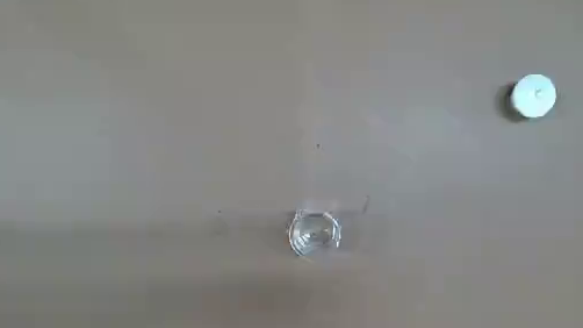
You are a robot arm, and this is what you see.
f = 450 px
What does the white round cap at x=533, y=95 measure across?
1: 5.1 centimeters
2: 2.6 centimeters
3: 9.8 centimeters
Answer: 1
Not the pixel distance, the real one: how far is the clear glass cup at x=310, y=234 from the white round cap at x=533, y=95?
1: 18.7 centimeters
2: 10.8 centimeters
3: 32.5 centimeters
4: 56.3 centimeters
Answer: 3
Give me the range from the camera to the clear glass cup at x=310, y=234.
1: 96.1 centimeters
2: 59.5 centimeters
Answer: 2
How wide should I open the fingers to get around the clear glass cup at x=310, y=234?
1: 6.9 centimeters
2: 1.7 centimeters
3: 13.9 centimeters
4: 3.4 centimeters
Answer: 1
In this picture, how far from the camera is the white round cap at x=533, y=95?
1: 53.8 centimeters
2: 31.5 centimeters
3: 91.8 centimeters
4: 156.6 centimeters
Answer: 1
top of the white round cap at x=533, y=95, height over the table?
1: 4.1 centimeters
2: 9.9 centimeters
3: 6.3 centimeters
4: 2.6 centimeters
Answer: 1
